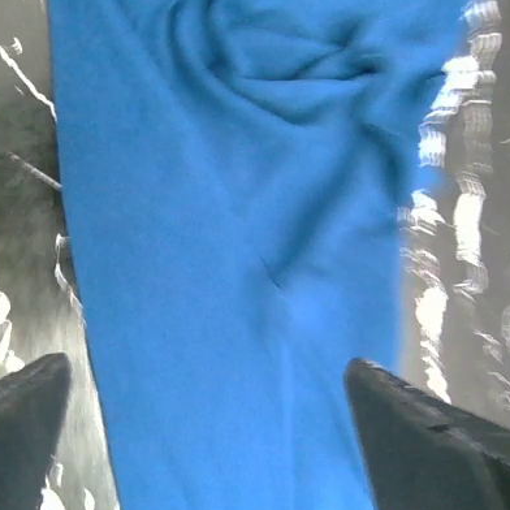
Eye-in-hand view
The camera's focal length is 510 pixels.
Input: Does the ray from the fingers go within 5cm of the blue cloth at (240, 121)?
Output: Yep
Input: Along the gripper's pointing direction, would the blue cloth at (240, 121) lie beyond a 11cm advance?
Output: Yep
